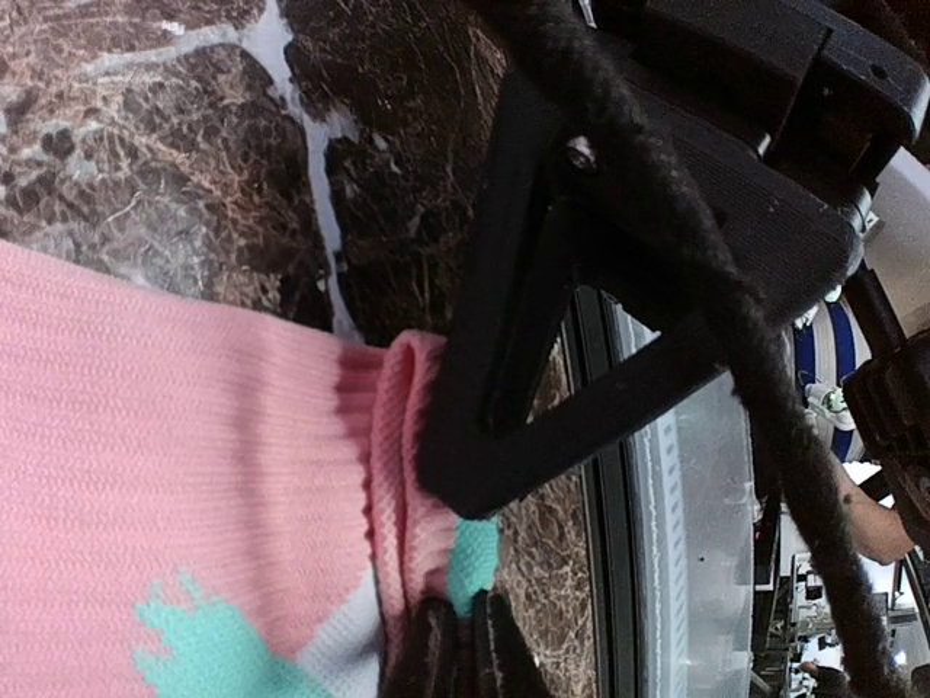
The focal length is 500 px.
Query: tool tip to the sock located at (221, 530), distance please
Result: 55 millimeters
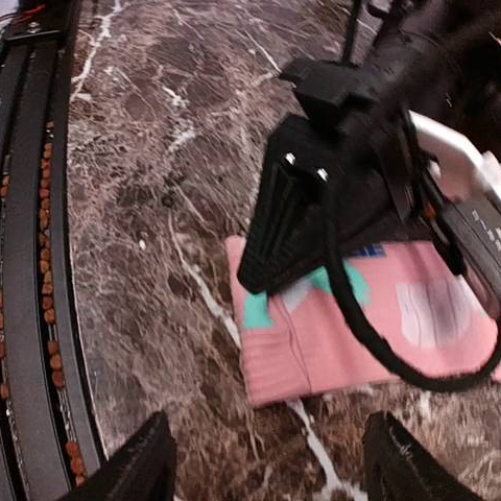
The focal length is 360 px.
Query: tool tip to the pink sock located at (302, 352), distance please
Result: 80 millimeters
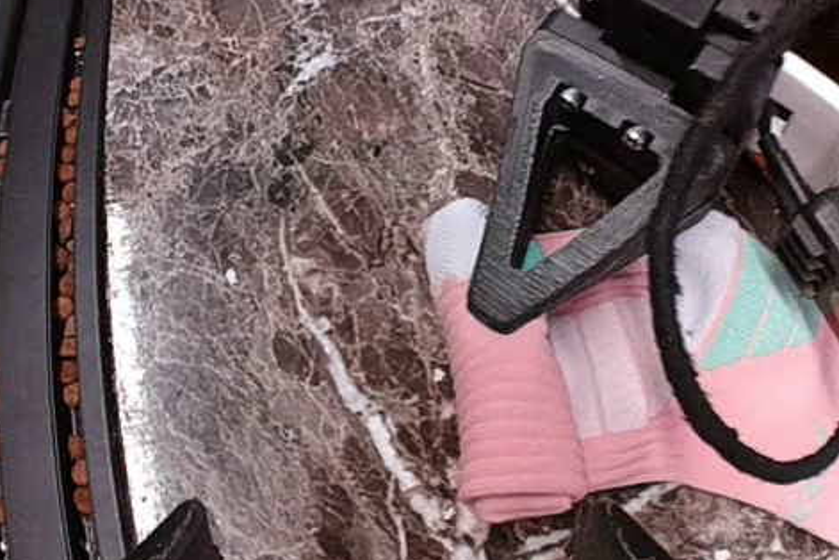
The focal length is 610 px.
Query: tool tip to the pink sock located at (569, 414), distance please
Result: 75 millimeters
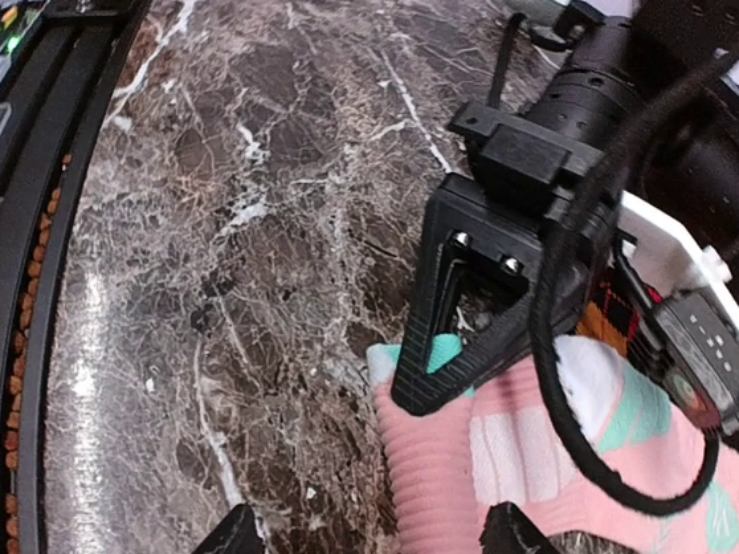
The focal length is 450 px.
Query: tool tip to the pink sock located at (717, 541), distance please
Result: 227 millimeters
